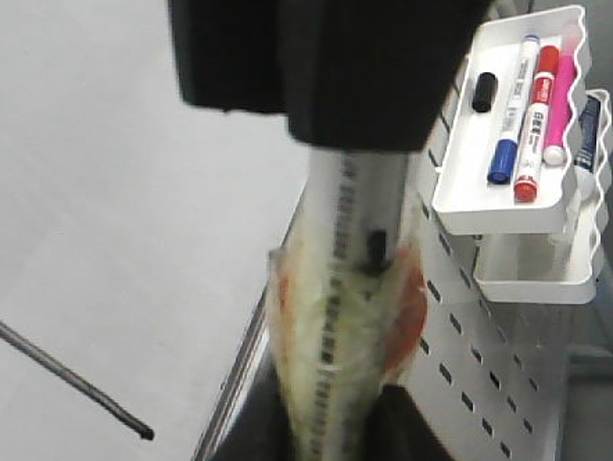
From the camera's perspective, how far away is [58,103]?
223mm

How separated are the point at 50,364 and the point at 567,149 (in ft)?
1.16

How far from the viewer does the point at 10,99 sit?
210mm

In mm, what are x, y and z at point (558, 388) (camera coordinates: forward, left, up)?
(679, -253, -158)

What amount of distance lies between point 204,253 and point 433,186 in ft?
0.80

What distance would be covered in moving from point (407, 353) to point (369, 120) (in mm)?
59

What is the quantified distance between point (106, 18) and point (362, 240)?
18.4 centimetres

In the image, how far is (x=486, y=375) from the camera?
525 mm

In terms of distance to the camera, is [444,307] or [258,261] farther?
[444,307]

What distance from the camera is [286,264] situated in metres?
0.10

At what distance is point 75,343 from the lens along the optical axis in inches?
8.64

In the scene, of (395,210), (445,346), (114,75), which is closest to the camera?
(395,210)

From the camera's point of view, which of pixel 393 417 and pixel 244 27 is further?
pixel 393 417

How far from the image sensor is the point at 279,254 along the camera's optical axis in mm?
109

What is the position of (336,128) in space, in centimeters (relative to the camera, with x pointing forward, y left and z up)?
(7.3, -0.3, 1.1)

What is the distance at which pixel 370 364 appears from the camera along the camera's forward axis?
10.5cm

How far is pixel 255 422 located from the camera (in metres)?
0.10

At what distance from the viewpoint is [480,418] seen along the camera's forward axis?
1.667 feet

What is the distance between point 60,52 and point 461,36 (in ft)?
0.62

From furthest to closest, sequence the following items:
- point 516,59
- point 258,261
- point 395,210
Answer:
point 516,59 → point 258,261 → point 395,210

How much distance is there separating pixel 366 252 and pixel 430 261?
1.224 feet

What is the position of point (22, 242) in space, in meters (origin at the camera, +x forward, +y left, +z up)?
(0.208, 0.084, -0.004)
